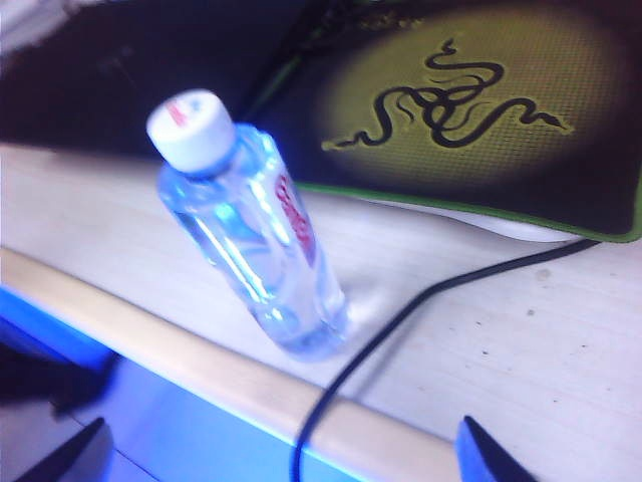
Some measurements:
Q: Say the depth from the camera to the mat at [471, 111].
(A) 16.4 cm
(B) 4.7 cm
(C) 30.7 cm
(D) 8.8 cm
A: (C)
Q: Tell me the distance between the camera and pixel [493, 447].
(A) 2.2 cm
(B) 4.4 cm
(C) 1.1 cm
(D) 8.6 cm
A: (D)
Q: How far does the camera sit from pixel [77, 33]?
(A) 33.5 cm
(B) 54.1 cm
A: (B)
